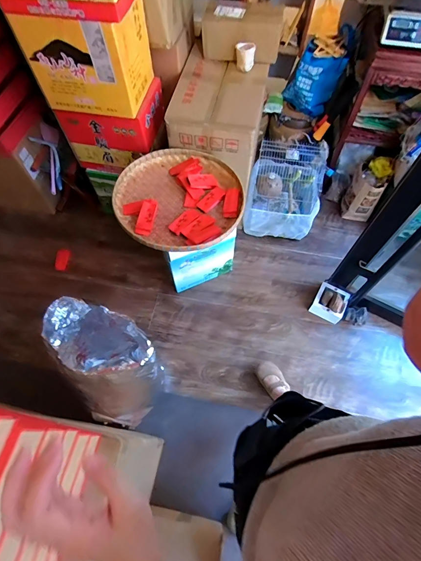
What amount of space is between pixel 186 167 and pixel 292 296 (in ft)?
2.54

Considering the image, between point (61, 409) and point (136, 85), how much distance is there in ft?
4.72

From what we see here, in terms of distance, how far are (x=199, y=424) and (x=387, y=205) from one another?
1.13 metres

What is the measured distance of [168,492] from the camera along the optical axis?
1.18m

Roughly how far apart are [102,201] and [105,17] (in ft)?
2.85

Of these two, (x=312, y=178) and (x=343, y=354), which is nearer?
(x=343, y=354)

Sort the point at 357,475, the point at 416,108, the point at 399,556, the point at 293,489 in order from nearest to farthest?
the point at 399,556 → the point at 357,475 → the point at 293,489 → the point at 416,108

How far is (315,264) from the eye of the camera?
1.60 metres

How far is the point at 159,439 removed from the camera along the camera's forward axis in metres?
1.24

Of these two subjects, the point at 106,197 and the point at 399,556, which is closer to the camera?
the point at 399,556

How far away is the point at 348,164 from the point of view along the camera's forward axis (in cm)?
169.3

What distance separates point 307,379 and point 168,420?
2.040ft

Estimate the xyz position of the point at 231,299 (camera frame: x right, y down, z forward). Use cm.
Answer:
(10.7, 9.4, 153.5)

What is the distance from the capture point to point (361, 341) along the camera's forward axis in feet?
4.71

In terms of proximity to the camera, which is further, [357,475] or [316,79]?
[316,79]

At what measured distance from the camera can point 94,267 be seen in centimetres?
163.1

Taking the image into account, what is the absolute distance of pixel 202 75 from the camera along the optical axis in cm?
143.8

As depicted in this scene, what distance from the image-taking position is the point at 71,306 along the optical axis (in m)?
1.15

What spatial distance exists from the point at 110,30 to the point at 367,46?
3.718ft

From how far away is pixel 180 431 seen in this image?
1.29 metres

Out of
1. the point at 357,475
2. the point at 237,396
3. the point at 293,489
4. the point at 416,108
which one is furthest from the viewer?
the point at 416,108

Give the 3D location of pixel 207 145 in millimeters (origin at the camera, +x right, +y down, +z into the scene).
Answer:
(-13, -561, 1275)

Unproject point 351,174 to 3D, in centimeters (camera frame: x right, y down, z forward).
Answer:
(79.9, -60.1, 173.2)
